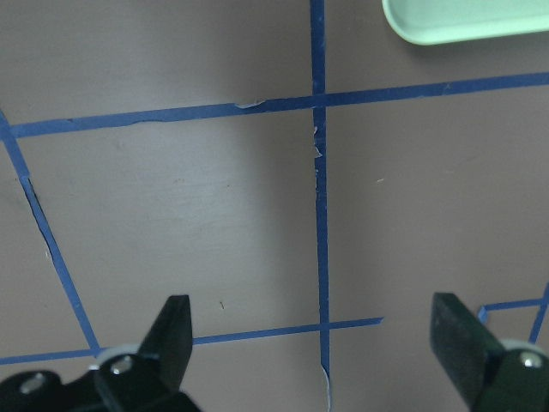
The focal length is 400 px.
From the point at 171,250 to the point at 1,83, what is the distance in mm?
180

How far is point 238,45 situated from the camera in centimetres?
28.5

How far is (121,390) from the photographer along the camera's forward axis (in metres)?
0.09

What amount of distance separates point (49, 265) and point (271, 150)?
22.7 centimetres

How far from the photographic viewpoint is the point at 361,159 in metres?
0.33

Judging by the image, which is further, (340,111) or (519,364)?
(340,111)

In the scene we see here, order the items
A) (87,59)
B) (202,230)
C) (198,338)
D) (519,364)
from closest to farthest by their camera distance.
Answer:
(519,364)
(87,59)
(202,230)
(198,338)

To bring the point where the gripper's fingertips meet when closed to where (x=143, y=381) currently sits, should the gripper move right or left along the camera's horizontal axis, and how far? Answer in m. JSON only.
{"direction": "left", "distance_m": 0.043}

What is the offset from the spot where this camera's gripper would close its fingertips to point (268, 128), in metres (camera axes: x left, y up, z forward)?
(0.021, 0.098, 0.156)

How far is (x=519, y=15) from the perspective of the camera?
0.940ft

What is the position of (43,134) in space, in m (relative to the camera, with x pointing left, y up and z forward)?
(0.181, 0.054, 0.305)

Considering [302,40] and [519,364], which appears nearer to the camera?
[519,364]

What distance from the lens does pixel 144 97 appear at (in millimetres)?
297

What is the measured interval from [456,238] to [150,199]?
0.28 meters

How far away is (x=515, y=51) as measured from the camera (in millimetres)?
300

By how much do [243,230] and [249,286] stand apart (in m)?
0.06

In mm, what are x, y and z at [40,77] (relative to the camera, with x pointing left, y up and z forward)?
(172, 91, 286)

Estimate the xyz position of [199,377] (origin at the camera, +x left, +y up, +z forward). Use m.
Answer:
(0.091, -0.191, 0.444)

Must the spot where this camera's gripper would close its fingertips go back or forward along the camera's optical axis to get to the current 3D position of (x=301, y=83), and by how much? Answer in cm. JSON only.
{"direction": "forward", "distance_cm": 14.1}

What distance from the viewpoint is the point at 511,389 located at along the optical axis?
0.09 metres

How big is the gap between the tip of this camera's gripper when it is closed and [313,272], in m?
0.23

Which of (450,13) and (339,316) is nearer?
(450,13)

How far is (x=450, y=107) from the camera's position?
318 millimetres

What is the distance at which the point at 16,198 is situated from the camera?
32.8cm

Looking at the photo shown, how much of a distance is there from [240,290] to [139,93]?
0.659 ft

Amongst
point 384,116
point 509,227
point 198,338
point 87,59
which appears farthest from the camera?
point 198,338

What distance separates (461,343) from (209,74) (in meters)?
0.24
